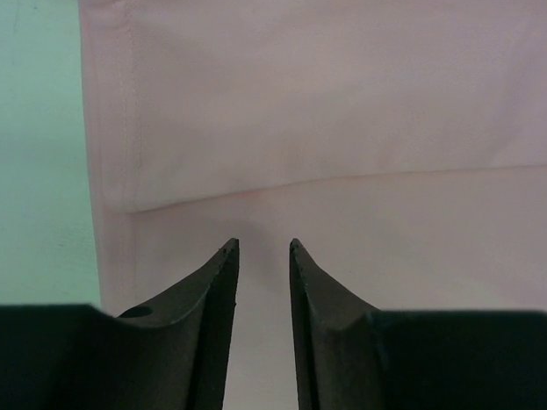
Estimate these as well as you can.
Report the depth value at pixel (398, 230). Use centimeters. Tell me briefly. Pixel (398, 230) is at a depth of 19.4cm.
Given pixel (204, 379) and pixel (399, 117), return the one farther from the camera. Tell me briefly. Out of pixel (204, 379) and pixel (399, 117), the one further from the camera is pixel (399, 117).
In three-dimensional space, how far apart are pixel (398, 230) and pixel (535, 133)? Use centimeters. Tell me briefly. Pixel (535, 133) lies at a distance from pixel (398, 230) of about 9.4cm.
